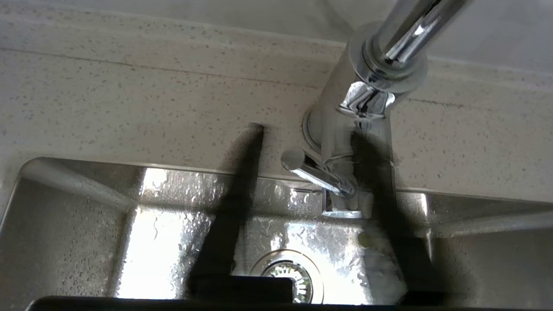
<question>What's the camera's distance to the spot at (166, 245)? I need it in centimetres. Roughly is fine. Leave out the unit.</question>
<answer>41</answer>
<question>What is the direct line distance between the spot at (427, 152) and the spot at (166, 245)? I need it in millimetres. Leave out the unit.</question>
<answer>359</answer>
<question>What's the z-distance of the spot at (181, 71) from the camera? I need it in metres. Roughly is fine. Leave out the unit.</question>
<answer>0.24</answer>
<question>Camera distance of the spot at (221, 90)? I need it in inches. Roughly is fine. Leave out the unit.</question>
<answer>10</answer>
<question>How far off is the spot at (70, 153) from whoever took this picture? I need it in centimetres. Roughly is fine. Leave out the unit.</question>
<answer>22</answer>
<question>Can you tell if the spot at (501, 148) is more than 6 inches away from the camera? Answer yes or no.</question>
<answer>yes</answer>
